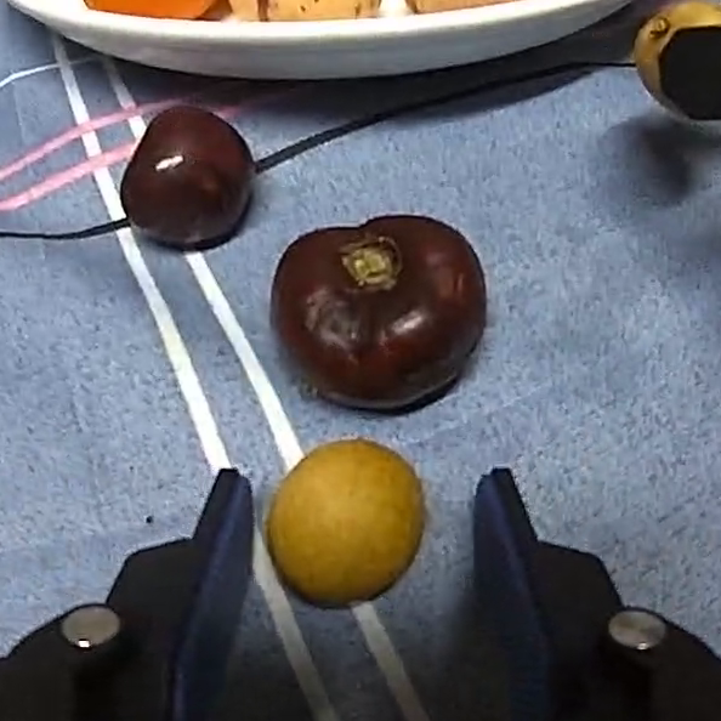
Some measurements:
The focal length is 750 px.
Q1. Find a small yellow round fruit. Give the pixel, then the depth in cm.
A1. (346, 522), 11 cm

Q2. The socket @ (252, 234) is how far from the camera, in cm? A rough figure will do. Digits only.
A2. not in frame

